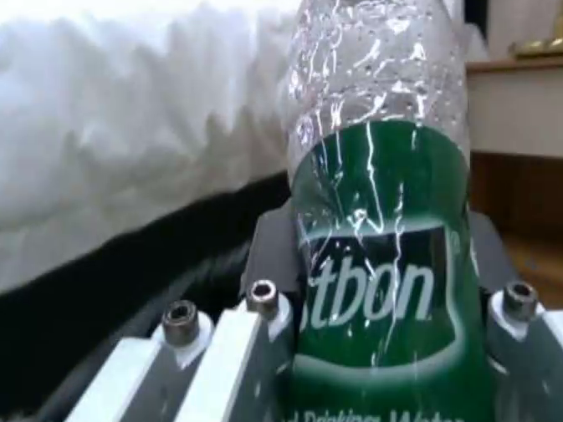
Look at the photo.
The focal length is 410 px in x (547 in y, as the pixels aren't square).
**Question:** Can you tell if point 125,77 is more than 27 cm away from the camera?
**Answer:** yes

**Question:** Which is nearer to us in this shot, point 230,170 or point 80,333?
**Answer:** point 80,333

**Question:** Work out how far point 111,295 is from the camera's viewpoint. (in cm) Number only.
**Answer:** 54.1

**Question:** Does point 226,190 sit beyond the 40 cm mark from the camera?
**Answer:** yes

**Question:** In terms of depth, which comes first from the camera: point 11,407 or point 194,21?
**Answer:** point 11,407

